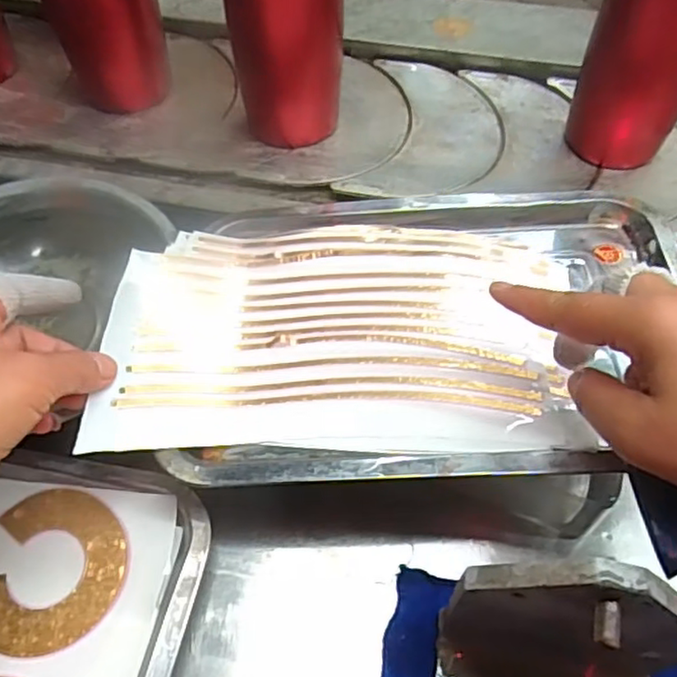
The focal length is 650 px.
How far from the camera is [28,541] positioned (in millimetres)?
358

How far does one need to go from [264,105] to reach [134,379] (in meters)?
0.258

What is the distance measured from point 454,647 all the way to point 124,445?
19.4 centimetres

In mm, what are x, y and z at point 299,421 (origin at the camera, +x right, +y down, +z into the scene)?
(-21, 45, 355)

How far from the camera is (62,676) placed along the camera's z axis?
1.047ft

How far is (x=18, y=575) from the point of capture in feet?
1.146

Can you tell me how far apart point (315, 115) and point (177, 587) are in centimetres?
35.9

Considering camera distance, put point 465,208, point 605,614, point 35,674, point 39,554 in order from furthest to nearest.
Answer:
1. point 465,208
2. point 39,554
3. point 35,674
4. point 605,614

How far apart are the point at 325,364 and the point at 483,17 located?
16.48 inches

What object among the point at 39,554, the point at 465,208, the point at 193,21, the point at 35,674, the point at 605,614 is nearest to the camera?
the point at 605,614

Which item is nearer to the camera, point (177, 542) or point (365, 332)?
point (177, 542)

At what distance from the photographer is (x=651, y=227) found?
1.359 ft

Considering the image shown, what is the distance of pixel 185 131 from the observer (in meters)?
0.537

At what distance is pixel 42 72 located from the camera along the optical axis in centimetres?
59.5

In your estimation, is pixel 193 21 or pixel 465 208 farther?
pixel 193 21

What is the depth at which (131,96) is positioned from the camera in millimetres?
547

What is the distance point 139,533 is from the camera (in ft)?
1.171

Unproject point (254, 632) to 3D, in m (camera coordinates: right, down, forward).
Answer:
(-0.044, 0.155, 0.344)

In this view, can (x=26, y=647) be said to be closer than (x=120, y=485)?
Yes

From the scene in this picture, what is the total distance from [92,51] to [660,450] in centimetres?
49.3

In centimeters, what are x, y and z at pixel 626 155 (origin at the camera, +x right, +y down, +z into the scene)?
(22.0, -14.0, 49.8)

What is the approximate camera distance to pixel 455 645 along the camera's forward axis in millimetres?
322

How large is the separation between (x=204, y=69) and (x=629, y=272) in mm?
442
